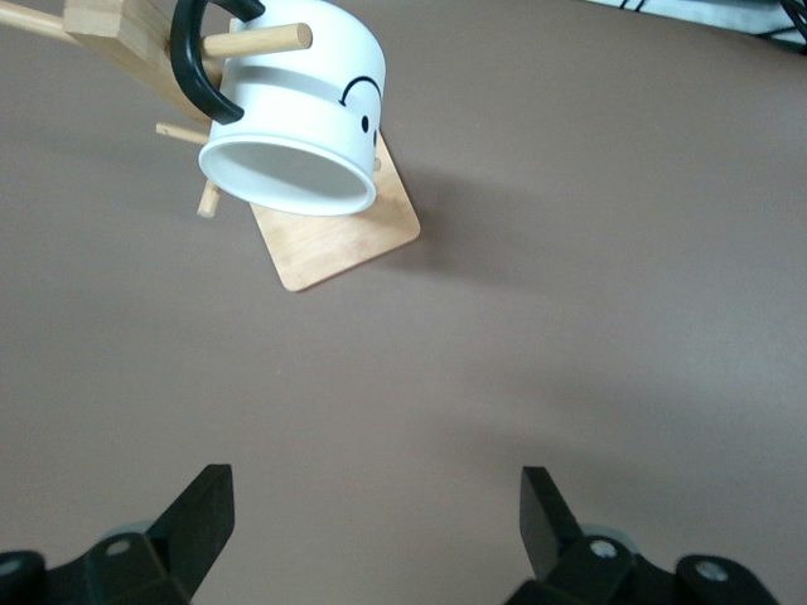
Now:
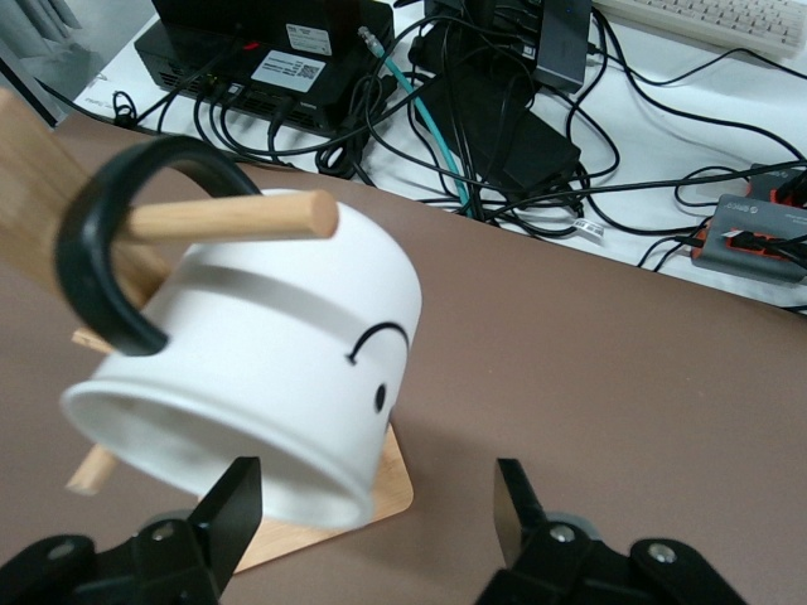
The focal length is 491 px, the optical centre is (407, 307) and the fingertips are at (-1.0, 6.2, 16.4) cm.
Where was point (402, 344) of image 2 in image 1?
[375, 91]
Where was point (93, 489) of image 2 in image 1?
[212, 213]
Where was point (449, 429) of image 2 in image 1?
[445, 174]
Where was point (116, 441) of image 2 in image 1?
[223, 179]
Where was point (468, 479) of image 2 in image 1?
[463, 211]
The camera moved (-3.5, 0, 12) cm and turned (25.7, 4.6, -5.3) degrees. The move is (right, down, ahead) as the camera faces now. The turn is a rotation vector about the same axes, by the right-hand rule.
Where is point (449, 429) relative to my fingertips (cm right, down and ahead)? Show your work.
Match in image 1: (445, 174)
Lens distortion: small
With the camera's turn undone = (445, 174) rotated by (-25.7, -4.6, 5.3) degrees = (406, 400)
Parallax in x = 406 - 449 = -43 px
Pixels from centre = 406 - 407 = -1 px
Depth = (focal length * move right - pixels from centre * move ahead) / parallax = (491 * (-3.5) - (-1) * 12) / (-43) = (-1718.5 - (-12)) / (-43) = -1706.5 / (-43) = 39.7 cm
Right of the camera = (x - centre x) * depth / focal length = (449 - 407) * 39.7 / 491 = 3.4 cm
Down from the camera = (y - centre y) * depth / focal length = (429 - 307) * 39.7 / 491 = 9.9 cm
From the fingertips = (right, down, depth) - fingertips = (3.4, 9.9, 39.7) - (-1.0, 6.2, 16.4) = (4.4, 3.7, 23.3) cm
Between the fingers? no
